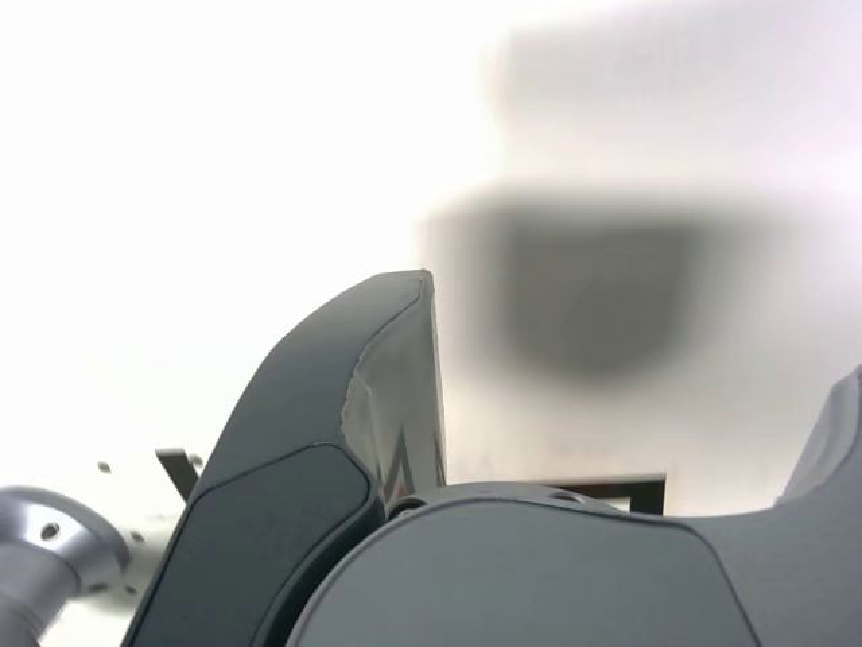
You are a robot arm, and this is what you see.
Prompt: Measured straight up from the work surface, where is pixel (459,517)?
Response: It's 168 mm up.

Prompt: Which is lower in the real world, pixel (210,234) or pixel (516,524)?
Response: It's pixel (210,234).

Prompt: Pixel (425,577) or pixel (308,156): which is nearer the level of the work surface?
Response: Pixel (308,156) is lower.

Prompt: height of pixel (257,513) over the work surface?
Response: Its height is 166 mm.

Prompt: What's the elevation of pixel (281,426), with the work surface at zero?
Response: Its height is 151 mm.

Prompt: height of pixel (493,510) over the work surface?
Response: It's 167 mm up.

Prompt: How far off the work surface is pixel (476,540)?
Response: Its height is 171 mm.

